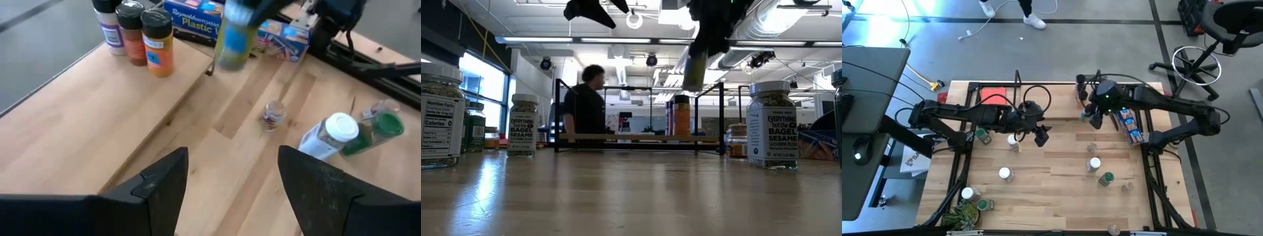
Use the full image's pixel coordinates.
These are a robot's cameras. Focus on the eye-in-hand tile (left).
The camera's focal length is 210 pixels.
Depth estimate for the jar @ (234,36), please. ~0.233 metres.
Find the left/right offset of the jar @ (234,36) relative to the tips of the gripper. Right 0.014 metres.
